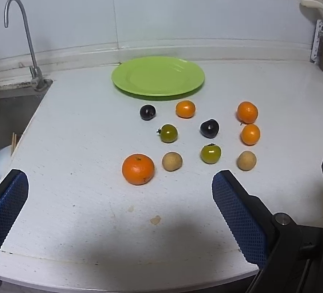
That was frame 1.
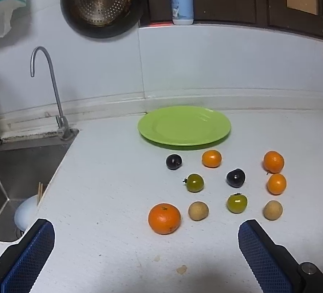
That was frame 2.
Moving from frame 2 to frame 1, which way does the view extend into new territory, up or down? down
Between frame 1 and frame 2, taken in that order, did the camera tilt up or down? up
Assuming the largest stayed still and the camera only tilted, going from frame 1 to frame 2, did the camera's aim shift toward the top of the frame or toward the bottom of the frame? toward the top of the frame
